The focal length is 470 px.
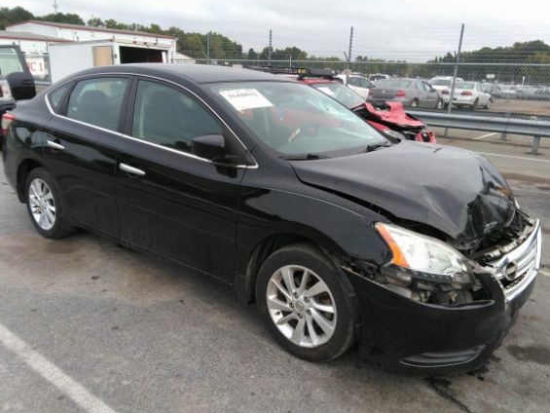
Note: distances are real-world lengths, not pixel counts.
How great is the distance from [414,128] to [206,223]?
17.4 feet

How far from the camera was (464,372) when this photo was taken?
263cm

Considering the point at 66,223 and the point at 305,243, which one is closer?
the point at 305,243

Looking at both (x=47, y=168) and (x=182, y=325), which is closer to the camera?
(x=182, y=325)

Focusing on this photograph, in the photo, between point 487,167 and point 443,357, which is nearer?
point 443,357

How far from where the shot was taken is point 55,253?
430 centimetres

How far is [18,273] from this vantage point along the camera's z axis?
12.9 ft

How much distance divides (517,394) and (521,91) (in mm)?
17390

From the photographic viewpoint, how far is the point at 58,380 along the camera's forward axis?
103 inches

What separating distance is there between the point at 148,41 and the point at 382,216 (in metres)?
14.2

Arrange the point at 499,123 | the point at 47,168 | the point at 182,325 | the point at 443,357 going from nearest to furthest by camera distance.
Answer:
1. the point at 443,357
2. the point at 182,325
3. the point at 47,168
4. the point at 499,123

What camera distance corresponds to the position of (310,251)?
2.60 m

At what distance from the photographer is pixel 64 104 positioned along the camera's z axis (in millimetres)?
4197

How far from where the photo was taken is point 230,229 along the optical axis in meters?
2.95

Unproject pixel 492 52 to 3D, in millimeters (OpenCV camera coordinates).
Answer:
(6608, -4696, 14106)

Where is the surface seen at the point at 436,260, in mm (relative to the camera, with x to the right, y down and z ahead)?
(809, 270, 2330)

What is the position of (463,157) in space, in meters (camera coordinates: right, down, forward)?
(1.38, -0.36, 3.39)

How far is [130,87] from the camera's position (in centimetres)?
362

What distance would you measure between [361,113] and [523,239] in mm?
5162

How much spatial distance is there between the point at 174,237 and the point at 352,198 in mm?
1379

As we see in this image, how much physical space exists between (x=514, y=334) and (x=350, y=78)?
53.2ft

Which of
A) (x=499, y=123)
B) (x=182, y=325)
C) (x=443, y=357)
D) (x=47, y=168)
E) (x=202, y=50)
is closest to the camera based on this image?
(x=443, y=357)

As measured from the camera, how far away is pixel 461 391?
256cm
